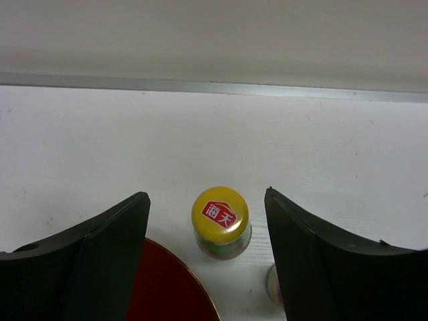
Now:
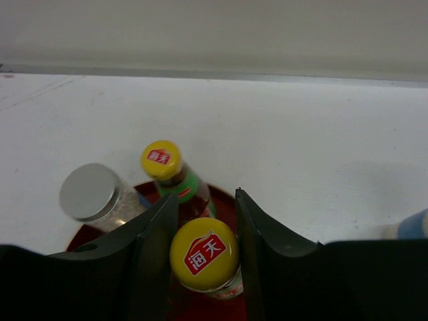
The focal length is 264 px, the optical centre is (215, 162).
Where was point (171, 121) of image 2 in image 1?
[97, 148]
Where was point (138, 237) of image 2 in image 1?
on the gripper
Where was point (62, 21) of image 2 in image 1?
out of view
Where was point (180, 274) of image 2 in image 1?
moved
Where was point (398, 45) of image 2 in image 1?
[360, 55]
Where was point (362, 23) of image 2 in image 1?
[320, 30]
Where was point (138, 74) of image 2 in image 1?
[57, 84]
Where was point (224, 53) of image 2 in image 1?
[159, 59]
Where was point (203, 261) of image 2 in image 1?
moved
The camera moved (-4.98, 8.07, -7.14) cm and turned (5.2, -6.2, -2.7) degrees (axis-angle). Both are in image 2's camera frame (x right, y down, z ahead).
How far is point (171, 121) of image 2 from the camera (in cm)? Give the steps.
Same point in image 1: (97, 148)
Lens distortion: small
Without the rotation = (97, 148) rotated by (-5.2, 6.2, 2.7) degrees = (130, 167)
Parallax in y = 167 - 121 = 46 px
Pixels from centre = 167 - 162 = 5 px
Depth = (focal length · move down - pixels from centre · move ahead) / parallax = (264 · 8.07 - 5 · (-7.14)) / 46 = (2130.48 - (-35.7)) / 46 = 2166.18 / 46 = 47.1 cm
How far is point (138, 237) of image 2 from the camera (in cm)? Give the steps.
Same point in image 1: it moves with the camera, so can't triangulate
Depth by eye ≈ 8.3 cm
